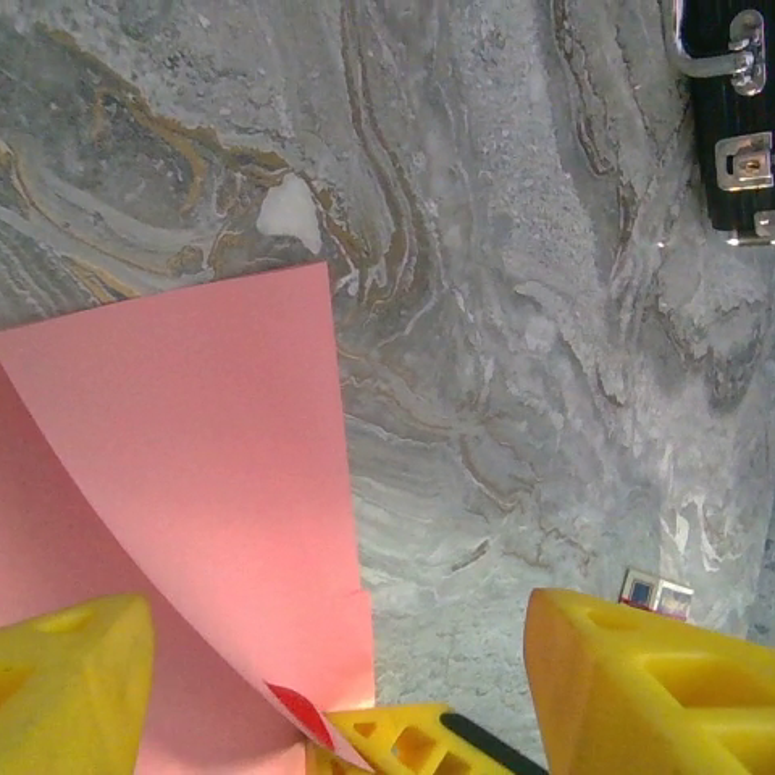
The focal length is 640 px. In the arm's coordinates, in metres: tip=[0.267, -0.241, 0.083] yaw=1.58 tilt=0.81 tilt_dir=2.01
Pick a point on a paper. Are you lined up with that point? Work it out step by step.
Paper: pixel (146, 444)
Where the gripper would land if it went straight down: (124, 513)
Gap right in the picture ≈ 0.006 m
Gap up in the picture ≈ 0.015 m
Picture right, in the arm's axes = (cos(yaw), sin(yaw)) = (cos(1.58), sin(1.58)) = (-0.009, 1.000)
Picture up, in the arm's axes = (-sin(yaw), cos(yaw)) = (-1.000, -0.009)
Move = gap right * picture right + gap up * picture up = 0.006 * (-0.009, 1.000) + 0.015 * (-1.000, -0.009) = (-0.015, 0.006) m
Target = tip + move = (0.267, -0.241) + (-0.015, 0.006) = (0.252, -0.235) m
Distance to move = sqrt((-0.015)^2 + 0.006^2) = 0.016 m
Lined up (within 0.02 m)? 0.016 < 0.02, so yes
